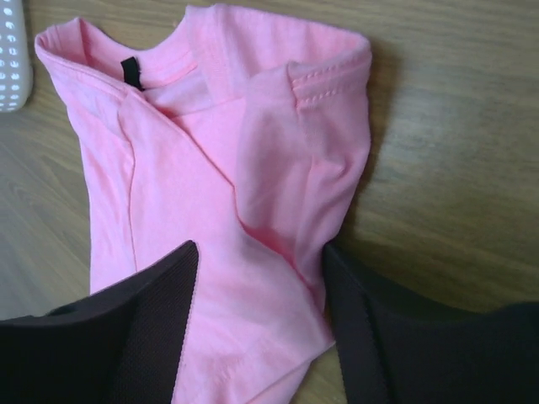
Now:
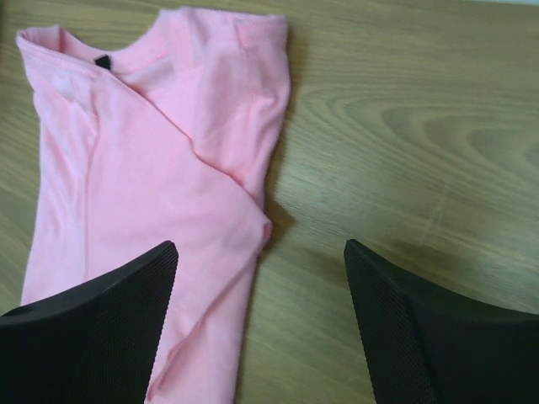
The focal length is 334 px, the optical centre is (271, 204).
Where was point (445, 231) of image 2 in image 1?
out of view
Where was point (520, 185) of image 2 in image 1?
out of view
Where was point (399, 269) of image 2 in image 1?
on the gripper
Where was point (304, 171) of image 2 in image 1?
[441, 77]
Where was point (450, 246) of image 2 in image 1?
out of view
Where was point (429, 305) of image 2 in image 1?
on the gripper
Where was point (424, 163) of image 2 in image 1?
out of view
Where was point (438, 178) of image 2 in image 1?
out of view
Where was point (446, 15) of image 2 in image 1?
out of view
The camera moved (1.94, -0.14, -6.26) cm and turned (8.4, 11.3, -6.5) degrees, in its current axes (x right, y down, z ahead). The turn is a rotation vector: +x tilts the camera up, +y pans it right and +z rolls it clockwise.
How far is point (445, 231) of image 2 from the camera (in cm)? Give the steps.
In image 1: out of view, so can't triangulate
Depth by eye ≈ 15.7 cm
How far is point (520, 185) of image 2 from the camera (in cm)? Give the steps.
In image 1: out of view, so can't triangulate
Depth by eye ≈ 14.3 cm
